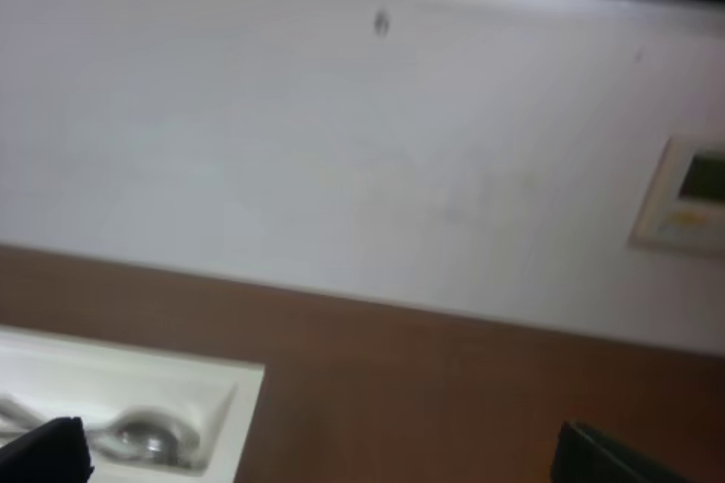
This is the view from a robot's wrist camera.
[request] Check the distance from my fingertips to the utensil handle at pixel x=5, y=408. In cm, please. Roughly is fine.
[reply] Around 40 cm
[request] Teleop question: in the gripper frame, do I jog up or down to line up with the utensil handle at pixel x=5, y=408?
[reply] Down
